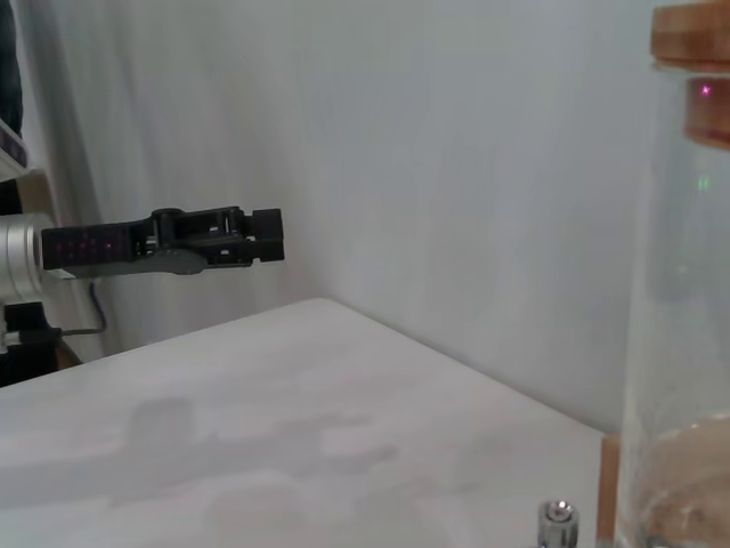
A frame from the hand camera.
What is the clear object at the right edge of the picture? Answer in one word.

Jar

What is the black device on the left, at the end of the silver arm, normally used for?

Gripping and holding objects

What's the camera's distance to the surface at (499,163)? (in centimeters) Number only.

61.7

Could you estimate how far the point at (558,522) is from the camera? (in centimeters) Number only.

25.0

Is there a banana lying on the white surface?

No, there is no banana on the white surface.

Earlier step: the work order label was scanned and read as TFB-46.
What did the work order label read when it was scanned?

TFB-46

